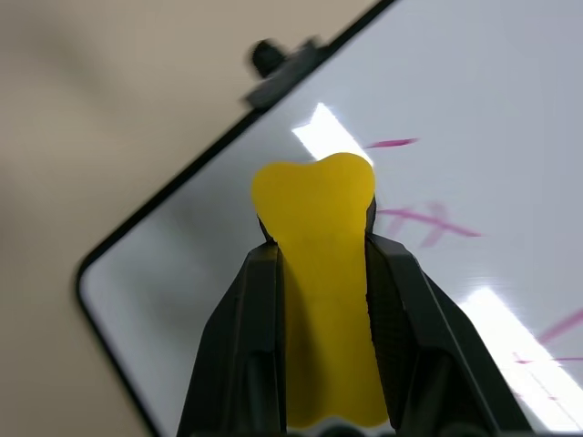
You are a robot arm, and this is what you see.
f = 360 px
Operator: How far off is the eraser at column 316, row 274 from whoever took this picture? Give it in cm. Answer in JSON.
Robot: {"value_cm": 9.0}
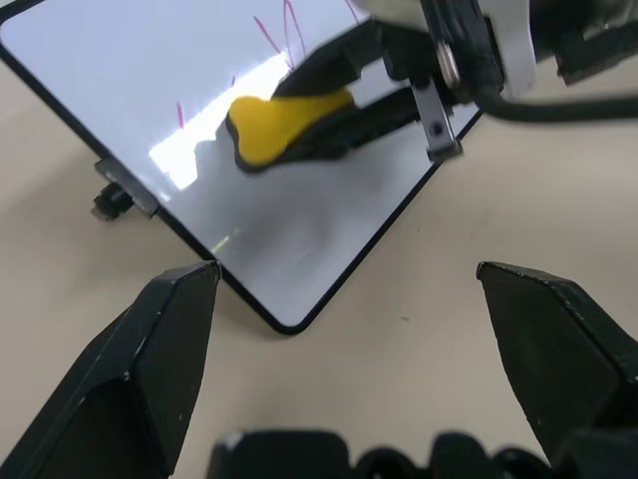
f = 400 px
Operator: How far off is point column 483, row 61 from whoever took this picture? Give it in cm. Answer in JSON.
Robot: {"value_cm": 11.8}
